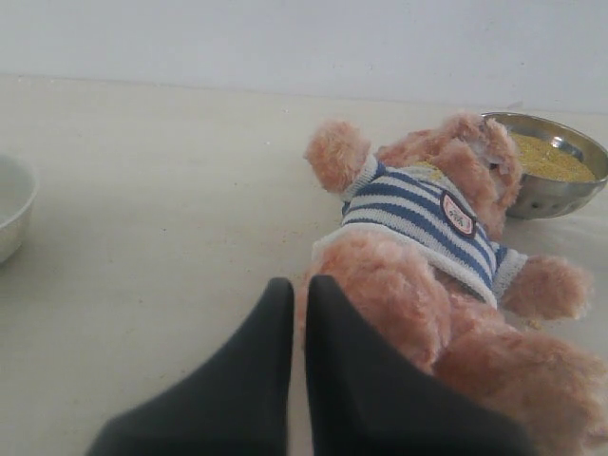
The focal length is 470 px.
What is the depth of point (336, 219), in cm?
44.0
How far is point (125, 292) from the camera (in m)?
0.348
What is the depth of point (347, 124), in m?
0.316
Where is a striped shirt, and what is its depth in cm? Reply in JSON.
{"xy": [412, 203], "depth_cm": 29.9}
